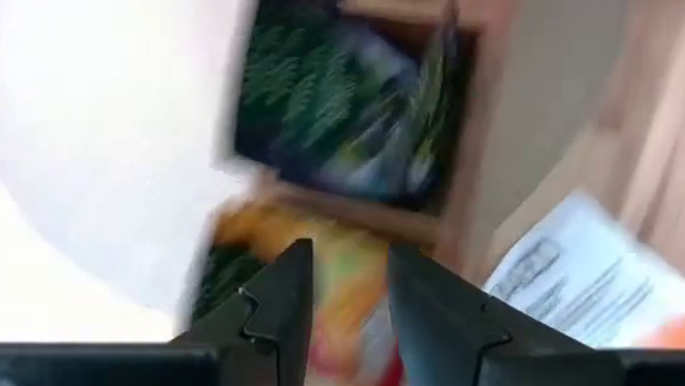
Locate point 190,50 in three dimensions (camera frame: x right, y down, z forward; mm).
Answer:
(-87, -81, 234)

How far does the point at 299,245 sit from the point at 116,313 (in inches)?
6.65

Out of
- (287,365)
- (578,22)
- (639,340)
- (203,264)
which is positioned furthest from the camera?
(578,22)

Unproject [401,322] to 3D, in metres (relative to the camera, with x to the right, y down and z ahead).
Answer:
(0.013, 0.028, 0.093)

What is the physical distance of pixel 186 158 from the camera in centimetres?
22.3

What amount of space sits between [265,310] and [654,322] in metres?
0.176

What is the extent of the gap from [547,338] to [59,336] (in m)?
0.249

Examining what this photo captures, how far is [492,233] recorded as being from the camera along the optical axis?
19.2cm

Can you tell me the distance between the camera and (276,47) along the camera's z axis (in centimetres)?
14.2

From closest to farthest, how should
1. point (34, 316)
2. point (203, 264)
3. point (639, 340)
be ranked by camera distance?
1. point (203, 264)
2. point (639, 340)
3. point (34, 316)

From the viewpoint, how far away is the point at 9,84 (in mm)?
252

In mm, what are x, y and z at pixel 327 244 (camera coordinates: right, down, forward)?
(-6, 18, 149)

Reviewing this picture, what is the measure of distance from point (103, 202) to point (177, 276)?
64mm

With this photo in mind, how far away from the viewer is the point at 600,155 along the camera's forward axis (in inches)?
7.46

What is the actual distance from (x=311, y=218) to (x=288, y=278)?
6.8cm

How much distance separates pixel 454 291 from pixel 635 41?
183mm

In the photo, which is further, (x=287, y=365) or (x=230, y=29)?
(x=230, y=29)

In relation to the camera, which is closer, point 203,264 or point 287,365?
point 287,365

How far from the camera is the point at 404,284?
91mm

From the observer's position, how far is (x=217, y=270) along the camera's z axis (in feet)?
0.457

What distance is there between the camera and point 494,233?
192 millimetres

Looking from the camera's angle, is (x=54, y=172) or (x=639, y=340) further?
(x=54, y=172)

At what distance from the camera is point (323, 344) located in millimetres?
146
